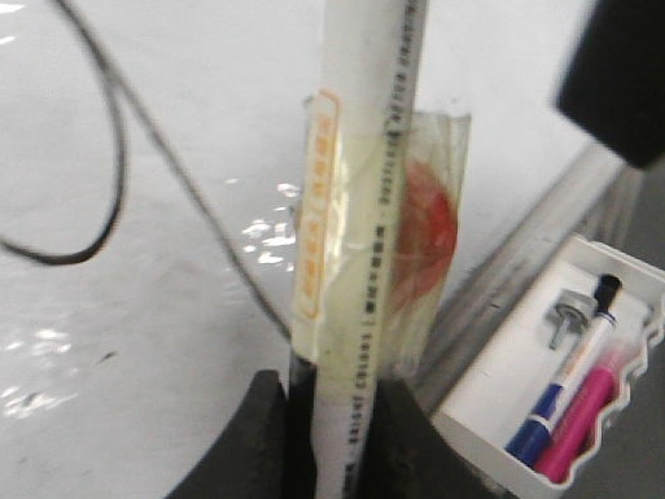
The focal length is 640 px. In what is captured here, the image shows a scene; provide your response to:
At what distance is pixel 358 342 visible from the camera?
0.325 ft

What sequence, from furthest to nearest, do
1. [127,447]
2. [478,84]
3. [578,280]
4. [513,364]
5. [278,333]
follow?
1. [578,280]
2. [513,364]
3. [478,84]
4. [278,333]
5. [127,447]

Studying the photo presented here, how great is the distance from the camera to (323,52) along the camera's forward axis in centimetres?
8.8

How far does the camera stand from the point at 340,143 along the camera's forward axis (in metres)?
0.090

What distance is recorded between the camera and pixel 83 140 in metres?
0.162

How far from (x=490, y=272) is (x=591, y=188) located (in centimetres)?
8.3

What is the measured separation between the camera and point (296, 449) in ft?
0.337

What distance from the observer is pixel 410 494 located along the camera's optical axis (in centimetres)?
7.6

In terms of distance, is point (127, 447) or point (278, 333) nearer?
point (127, 447)

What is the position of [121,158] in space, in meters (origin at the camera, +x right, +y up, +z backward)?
(-0.055, 0.024, -0.166)

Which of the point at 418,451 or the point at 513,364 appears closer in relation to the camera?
the point at 418,451

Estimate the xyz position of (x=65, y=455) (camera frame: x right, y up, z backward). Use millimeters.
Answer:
(-59, -45, -143)

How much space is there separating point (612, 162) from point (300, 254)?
0.805 ft

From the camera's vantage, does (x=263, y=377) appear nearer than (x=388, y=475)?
No

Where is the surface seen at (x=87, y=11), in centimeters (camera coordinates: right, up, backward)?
(-6.6, 6.4, -17.1)

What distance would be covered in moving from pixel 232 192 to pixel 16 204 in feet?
0.186

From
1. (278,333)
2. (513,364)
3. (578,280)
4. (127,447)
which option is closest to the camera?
(127,447)

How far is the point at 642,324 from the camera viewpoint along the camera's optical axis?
0.448m

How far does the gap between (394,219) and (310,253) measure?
0.014 metres

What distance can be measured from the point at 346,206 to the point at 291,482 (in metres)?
0.046

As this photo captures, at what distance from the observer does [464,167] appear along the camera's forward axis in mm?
246

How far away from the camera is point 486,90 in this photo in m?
0.269
